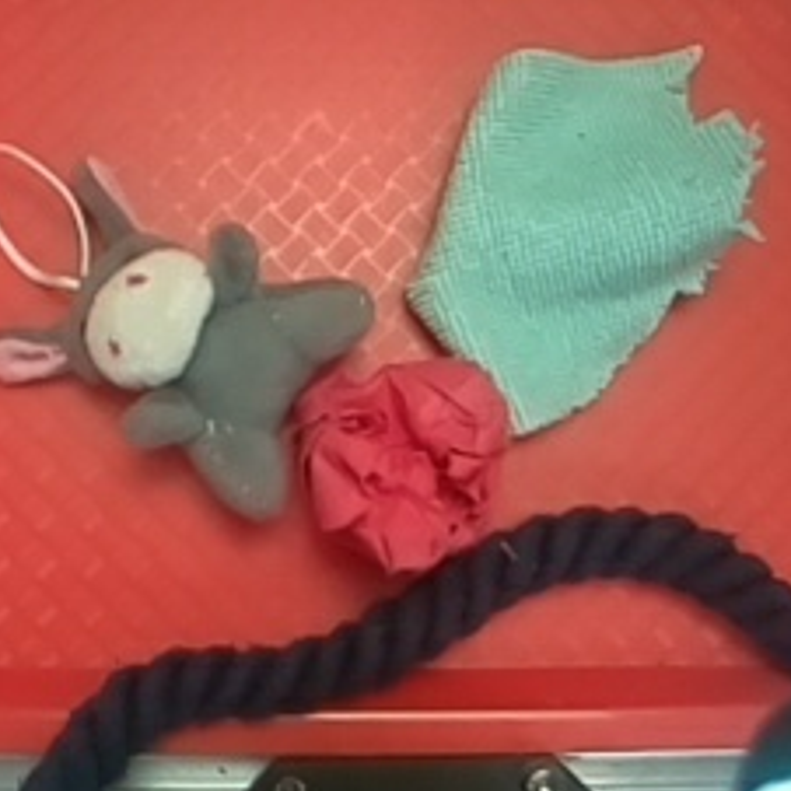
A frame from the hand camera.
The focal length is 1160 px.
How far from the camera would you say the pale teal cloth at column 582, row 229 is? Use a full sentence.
From where the picture was taken, the pale teal cloth at column 582, row 229 is about 27 cm away.
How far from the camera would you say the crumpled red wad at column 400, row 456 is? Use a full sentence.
From where the picture was taken, the crumpled red wad at column 400, row 456 is about 25 cm away.
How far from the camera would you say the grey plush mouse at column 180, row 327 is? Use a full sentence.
From where the picture was taken, the grey plush mouse at column 180, row 327 is about 25 cm away.
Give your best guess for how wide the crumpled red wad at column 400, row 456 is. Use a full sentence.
Width-wise, the crumpled red wad at column 400, row 456 comes in at 4 cm.
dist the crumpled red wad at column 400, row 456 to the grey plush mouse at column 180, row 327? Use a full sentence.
The segment joining the crumpled red wad at column 400, row 456 and the grey plush mouse at column 180, row 327 has a length of 6 cm.
